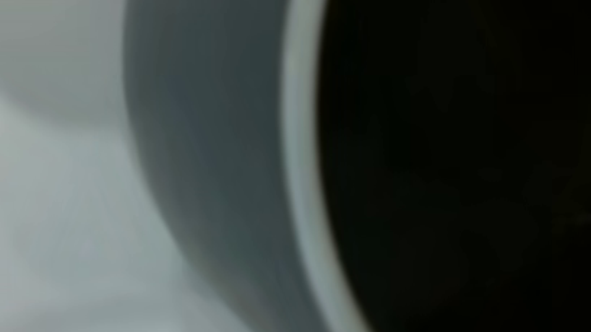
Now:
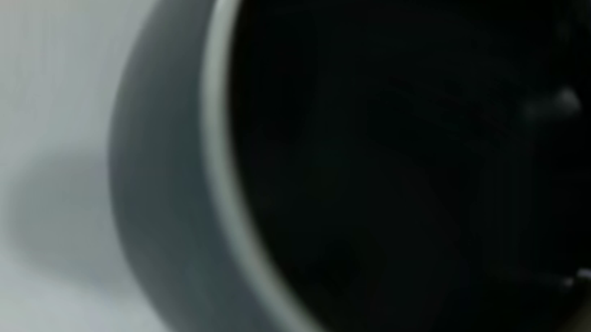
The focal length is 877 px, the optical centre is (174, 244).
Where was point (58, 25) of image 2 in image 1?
out of view
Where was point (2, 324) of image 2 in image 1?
out of view
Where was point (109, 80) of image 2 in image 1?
out of view
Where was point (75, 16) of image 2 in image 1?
out of view
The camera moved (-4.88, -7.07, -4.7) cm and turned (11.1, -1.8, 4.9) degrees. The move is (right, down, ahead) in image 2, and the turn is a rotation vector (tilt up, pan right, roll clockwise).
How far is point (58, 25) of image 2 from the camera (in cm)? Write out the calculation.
In image 1: out of view, so can't triangulate
Estimated depth ~ 18.9 cm
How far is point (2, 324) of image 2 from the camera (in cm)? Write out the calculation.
In image 1: out of view, so can't triangulate
Estimated depth ~ 18.4 cm
